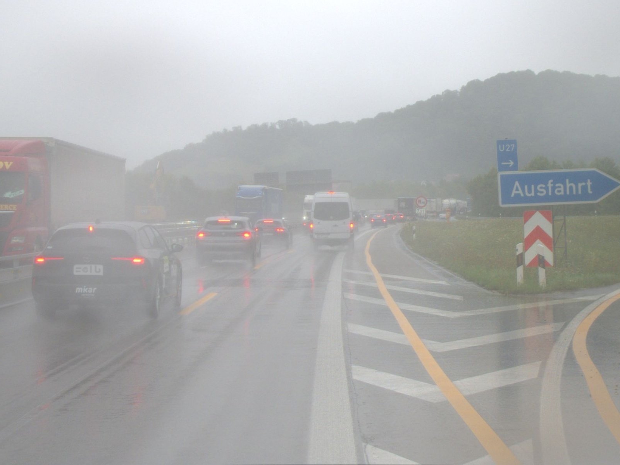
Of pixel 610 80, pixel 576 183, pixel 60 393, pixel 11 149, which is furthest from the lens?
pixel 11 149

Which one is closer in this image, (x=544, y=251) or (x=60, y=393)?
(x=60, y=393)

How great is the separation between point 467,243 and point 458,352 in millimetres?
2340

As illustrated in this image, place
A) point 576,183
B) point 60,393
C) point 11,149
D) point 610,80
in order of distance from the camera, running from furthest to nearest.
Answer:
point 11,149 > point 576,183 > point 610,80 > point 60,393

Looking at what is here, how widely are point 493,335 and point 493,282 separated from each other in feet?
3.75

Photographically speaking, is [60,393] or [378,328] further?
[378,328]

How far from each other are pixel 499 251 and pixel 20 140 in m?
20.1

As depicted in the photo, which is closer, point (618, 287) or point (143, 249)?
point (143, 249)

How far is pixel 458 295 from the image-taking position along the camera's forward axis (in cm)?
2867

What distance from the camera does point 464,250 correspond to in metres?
28.6

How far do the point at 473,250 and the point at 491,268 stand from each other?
0.53m

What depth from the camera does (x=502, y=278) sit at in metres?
28.6

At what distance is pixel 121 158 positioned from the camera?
17.8 m

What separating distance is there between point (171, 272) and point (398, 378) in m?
10.3

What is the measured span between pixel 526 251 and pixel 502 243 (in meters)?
0.54

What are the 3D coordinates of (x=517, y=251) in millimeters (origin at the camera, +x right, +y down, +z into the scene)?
(4471, 404, 28546)

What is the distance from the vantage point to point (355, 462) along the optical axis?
27.4ft

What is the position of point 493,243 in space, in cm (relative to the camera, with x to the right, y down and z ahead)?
(397, 23, 2864)

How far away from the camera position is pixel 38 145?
138 ft

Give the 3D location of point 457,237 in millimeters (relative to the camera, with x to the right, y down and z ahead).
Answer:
(3186, 108, 28700)

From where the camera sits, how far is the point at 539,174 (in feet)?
120

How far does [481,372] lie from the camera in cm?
2849

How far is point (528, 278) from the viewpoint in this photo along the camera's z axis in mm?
28452
